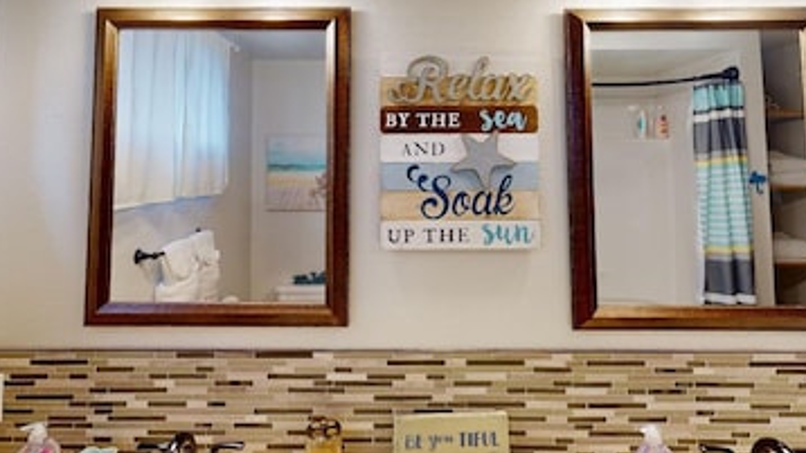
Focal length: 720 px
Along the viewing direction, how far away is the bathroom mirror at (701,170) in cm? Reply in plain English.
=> 158cm.
